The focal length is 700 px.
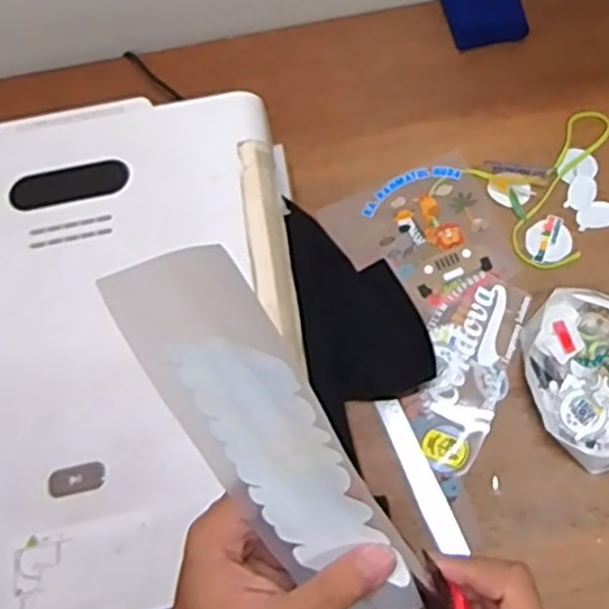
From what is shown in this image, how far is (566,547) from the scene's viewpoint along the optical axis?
728 millimetres

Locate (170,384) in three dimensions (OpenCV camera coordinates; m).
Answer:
(-0.052, 0.032, 0.303)

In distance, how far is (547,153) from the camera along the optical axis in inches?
34.97

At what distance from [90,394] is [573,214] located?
0.591 m

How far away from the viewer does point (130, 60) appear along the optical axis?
3.441ft

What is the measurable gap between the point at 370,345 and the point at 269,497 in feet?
1.676

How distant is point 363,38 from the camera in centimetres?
102.2

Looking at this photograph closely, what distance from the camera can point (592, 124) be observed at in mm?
888

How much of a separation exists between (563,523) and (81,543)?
0.472 meters

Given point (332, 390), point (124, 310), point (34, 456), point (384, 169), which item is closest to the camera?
point (124, 310)

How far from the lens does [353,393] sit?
81.5 cm

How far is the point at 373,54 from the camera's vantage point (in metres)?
1.007

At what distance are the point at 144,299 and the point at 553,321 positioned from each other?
24.49 inches

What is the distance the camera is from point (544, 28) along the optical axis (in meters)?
0.954

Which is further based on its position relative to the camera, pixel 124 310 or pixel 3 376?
pixel 3 376

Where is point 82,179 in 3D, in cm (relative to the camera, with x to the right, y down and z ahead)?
(-22.7, -13.5, 78.0)

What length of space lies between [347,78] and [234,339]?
789 mm

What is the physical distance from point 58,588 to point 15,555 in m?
0.050

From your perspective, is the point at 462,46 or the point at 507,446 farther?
the point at 462,46

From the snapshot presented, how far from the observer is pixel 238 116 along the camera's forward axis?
2.526 ft

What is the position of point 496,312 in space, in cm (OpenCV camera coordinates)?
(23.4, 1.0, 82.5)

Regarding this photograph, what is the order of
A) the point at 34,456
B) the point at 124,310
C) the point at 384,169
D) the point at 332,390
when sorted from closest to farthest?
1. the point at 124,310
2. the point at 34,456
3. the point at 332,390
4. the point at 384,169

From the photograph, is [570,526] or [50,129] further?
[50,129]
